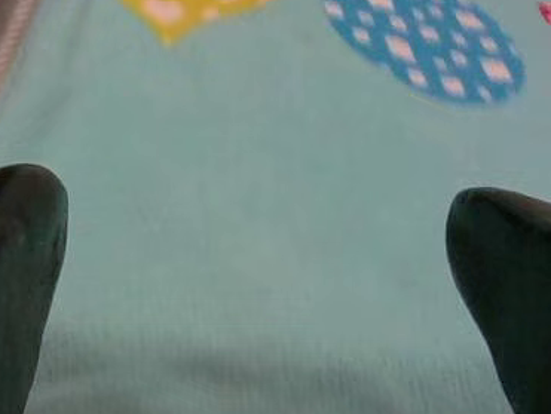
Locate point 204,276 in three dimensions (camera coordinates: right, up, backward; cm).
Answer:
(-2.5, -2.4, -20.8)

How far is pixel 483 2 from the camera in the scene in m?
0.42

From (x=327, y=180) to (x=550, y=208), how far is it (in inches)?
6.69

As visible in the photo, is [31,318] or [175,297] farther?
[175,297]

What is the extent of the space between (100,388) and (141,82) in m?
0.13

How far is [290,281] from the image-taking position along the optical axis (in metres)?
0.22

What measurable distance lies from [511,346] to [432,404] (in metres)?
0.14

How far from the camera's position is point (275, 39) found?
30.9cm

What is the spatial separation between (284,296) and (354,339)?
0.092ft

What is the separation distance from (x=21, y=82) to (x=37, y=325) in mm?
169

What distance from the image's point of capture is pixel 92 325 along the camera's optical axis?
186mm

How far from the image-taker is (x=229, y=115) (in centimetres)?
26.2

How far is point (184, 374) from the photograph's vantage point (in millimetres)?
194

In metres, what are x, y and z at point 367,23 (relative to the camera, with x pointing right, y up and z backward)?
(0.053, 0.108, -0.351)

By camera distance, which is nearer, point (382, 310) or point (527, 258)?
point (527, 258)

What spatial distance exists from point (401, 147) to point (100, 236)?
152 millimetres

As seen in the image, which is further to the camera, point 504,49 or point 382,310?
point 504,49

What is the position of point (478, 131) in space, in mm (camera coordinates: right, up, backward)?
(104, 40, -318)

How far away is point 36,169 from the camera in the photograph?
92 millimetres

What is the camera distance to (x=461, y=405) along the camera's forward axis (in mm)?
224

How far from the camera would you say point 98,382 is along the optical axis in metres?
0.19

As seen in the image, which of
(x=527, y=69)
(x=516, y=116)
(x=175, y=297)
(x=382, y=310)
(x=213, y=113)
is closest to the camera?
(x=175, y=297)

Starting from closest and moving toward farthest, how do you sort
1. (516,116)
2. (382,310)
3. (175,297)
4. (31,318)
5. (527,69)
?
(31,318) → (175,297) → (382,310) → (516,116) → (527,69)
